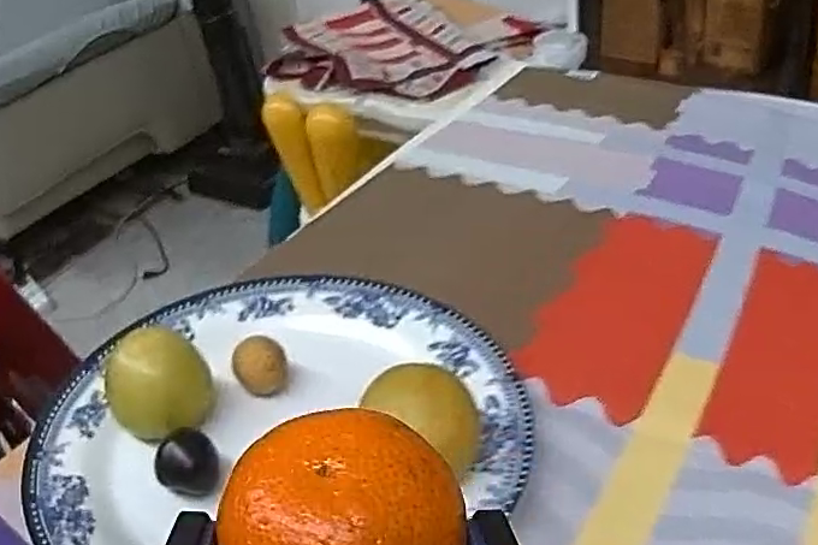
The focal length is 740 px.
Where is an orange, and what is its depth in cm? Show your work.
Location: (338, 521)
Edges: (217, 528), (464, 528)
Span in the image = 464 - 217 = 247 px
Physical span ≈ 3.8 cm
Distance = focal length * physical span / span in the image = 740 * 3.8 / 247 = 11.4 cm
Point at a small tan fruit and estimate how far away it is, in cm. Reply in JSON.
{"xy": [258, 363], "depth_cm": 33.3}
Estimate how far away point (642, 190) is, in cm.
46.3
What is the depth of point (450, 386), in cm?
27.2
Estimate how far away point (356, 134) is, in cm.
127.9
